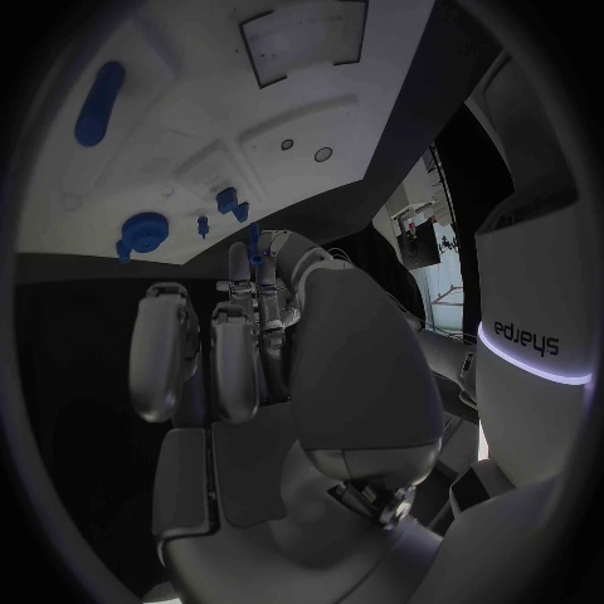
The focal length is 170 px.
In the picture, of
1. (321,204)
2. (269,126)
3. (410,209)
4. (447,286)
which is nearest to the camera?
(269,126)

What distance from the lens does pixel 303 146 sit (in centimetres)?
14.8

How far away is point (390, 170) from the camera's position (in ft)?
0.829

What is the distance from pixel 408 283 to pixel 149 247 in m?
1.751

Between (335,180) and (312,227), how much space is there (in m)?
0.199

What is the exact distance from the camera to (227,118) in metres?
0.095

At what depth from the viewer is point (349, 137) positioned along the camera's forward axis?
0.151 metres

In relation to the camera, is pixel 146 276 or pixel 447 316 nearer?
pixel 146 276

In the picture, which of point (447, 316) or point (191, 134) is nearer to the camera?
point (191, 134)

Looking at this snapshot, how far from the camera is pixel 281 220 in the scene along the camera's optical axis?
0.332 meters

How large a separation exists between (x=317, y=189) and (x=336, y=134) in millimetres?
110

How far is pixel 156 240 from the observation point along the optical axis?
16.1 cm

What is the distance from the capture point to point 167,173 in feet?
0.359

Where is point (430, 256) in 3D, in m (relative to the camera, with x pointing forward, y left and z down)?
(1.421, -1.387, -0.379)

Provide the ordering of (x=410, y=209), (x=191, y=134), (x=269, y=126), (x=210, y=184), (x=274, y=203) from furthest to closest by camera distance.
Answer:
(x=410, y=209) → (x=274, y=203) → (x=210, y=184) → (x=269, y=126) → (x=191, y=134)

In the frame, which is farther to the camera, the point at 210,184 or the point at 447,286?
the point at 447,286

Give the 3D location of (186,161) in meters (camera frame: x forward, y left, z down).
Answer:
(0.111, 0.098, -0.099)

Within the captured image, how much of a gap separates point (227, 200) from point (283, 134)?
0.279 feet

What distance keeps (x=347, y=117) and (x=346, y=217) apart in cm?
34.7

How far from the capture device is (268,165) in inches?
6.32

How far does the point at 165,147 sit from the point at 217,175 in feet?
0.202

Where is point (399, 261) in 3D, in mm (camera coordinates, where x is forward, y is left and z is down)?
(1388, -942, -300)

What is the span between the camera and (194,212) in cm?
18.1
